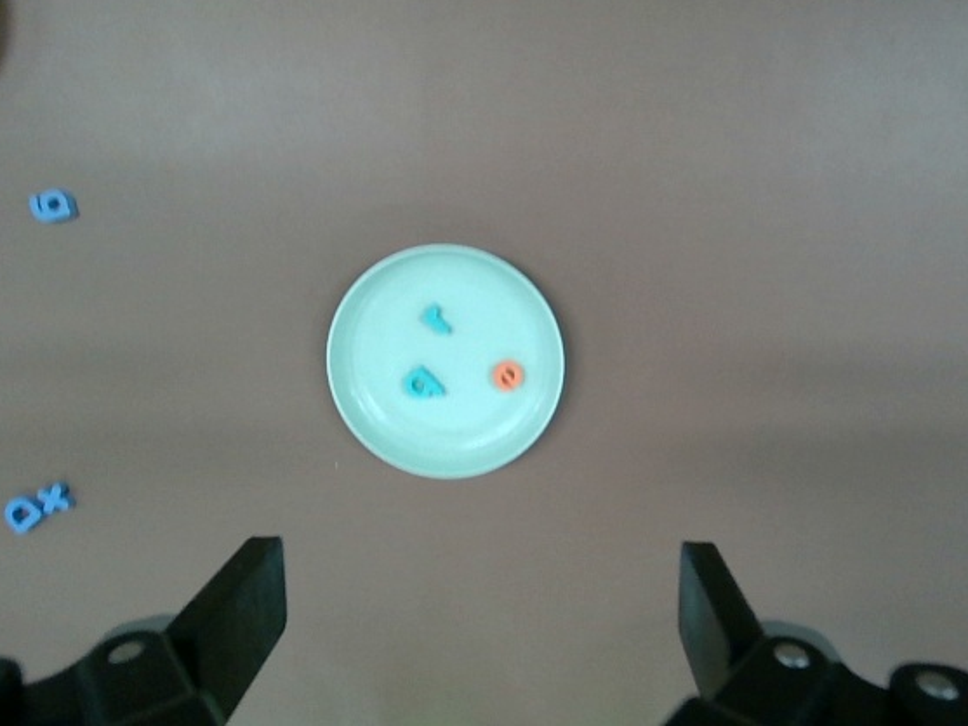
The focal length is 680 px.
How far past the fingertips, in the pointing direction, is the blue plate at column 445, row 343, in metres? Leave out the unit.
0.416

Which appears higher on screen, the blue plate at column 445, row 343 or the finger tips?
the blue plate at column 445, row 343

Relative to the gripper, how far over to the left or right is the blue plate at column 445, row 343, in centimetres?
6.0 to the left

